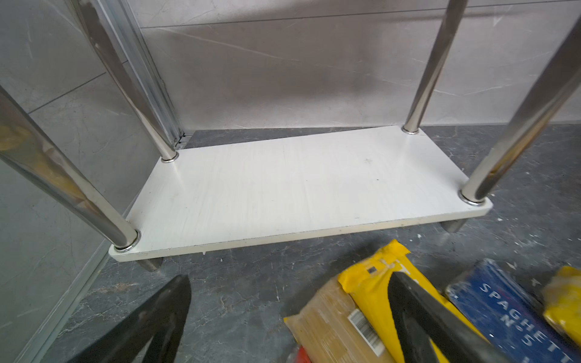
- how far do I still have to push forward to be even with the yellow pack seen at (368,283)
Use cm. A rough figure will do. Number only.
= 9
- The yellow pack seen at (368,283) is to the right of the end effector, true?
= Yes.
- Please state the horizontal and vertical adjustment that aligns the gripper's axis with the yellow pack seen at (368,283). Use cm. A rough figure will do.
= right by 9; down by 12
